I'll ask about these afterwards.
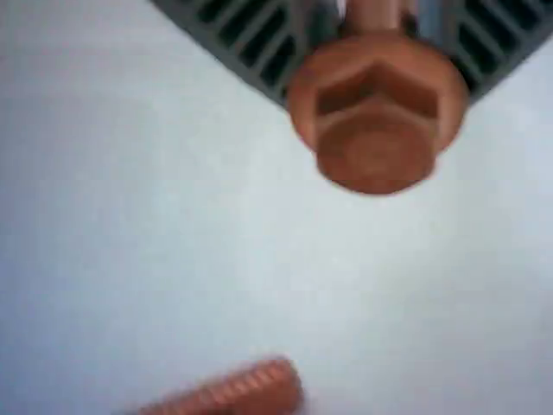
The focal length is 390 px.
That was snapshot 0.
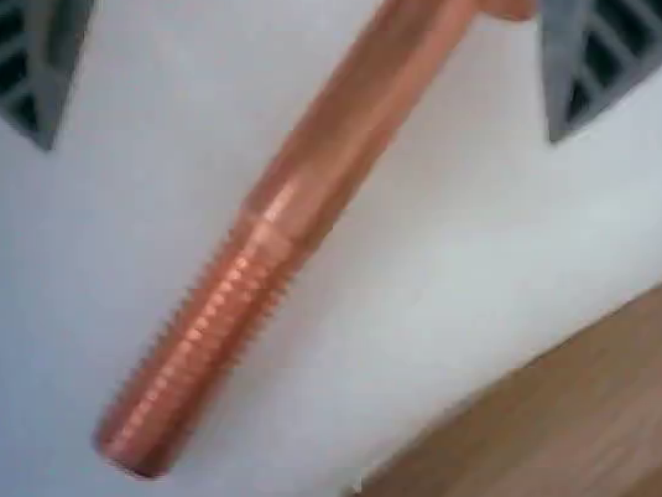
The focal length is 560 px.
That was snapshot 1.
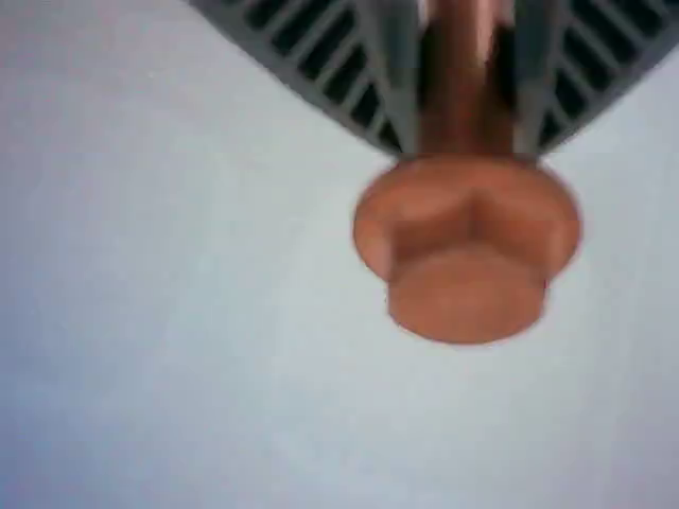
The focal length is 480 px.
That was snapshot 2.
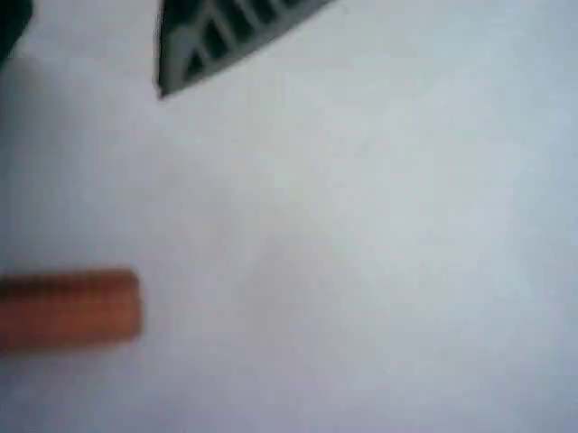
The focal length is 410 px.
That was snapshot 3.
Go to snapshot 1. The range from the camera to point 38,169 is 13.2 centimetres.
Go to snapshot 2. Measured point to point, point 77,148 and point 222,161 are 5.2 centimetres apart.
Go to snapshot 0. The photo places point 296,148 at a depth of 13.4 centimetres.
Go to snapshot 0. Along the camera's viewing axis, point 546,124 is 11.8 centimetres out.
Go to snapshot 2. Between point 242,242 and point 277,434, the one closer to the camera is point 242,242.
